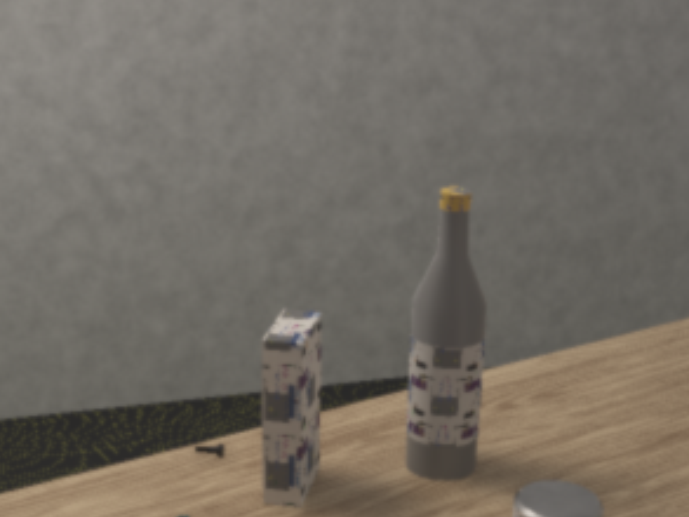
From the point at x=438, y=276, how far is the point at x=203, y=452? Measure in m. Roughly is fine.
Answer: 0.3
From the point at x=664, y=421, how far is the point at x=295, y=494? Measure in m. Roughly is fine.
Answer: 0.5
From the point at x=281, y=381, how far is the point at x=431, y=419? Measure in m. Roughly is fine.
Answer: 0.2
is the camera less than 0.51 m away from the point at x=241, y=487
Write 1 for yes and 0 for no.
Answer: 0
